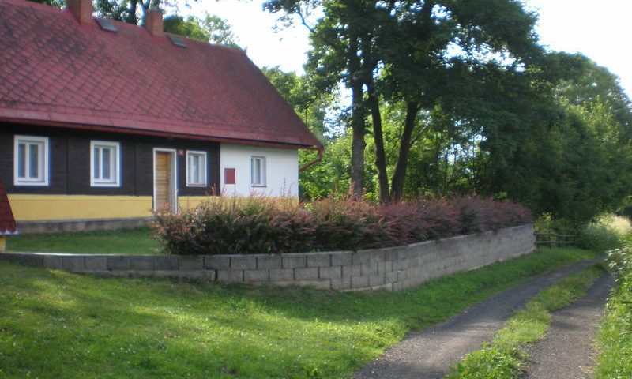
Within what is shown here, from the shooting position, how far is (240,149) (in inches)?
1008

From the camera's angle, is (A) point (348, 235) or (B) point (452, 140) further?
(B) point (452, 140)

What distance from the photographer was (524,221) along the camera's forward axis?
28.7 m

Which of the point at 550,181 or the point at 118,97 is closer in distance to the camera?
the point at 118,97

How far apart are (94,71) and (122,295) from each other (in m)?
12.8

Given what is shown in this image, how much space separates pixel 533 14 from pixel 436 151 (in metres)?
9.52

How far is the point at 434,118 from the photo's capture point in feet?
97.8

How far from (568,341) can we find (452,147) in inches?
946

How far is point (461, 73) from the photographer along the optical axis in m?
26.4

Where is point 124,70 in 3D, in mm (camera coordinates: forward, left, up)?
(23172, 6229, 3866)

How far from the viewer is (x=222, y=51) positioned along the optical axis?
29.5m

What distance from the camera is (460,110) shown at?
81.2ft

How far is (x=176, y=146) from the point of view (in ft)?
76.5

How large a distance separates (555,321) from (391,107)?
64.2 feet

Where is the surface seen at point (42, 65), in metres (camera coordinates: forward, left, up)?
(20.44, 7.85, 3.57)

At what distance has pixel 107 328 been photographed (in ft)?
28.8

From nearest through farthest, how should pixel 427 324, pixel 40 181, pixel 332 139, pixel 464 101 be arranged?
pixel 427 324, pixel 40 181, pixel 464 101, pixel 332 139

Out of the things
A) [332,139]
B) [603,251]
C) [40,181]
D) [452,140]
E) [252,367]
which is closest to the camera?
[252,367]

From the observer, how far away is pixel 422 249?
1717 centimetres

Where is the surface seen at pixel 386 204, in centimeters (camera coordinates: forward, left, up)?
(1827, -181, -37)

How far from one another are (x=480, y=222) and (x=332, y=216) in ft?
29.0

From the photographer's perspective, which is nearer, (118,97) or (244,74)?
(118,97)

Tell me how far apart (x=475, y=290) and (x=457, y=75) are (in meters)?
10.7
